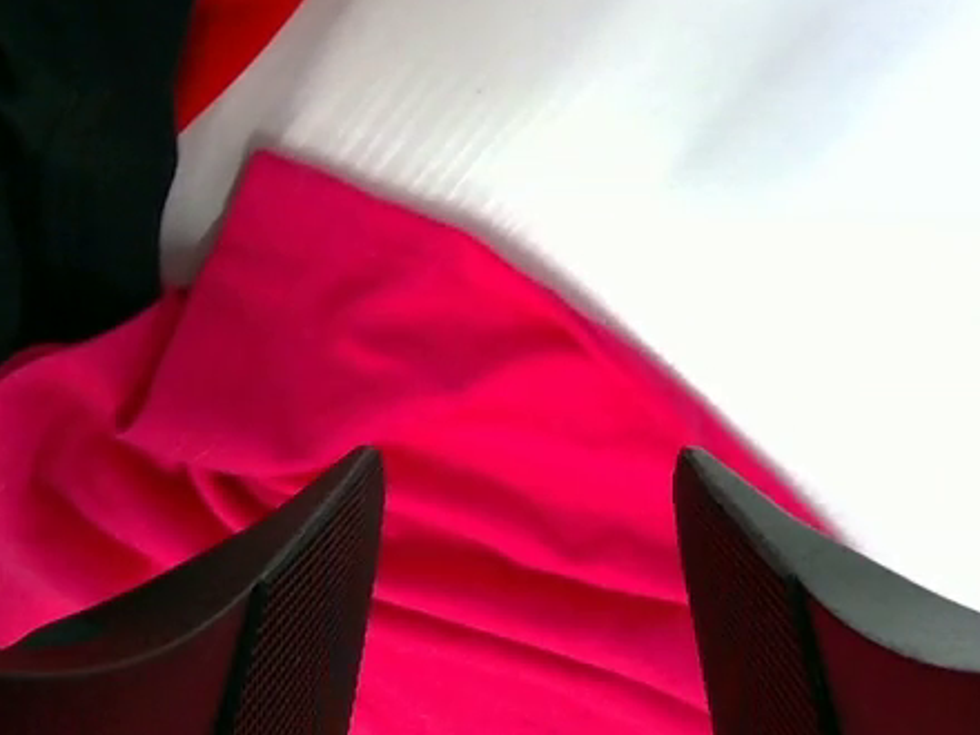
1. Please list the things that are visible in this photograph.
Fabric, gripper fingers, white surface, dark object
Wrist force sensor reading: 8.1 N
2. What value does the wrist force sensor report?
The wrist force sensor reports 8.1 N.
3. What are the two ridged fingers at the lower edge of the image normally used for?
Grasping and holding objects
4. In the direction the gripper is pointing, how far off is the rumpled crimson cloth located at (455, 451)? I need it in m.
0.068 m.
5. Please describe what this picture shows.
The two dark, ridged fingers of a gripper are positioned over a folded, bright pinkish-red cloth on a white surface, with a black item and a patch of red at the upper left.
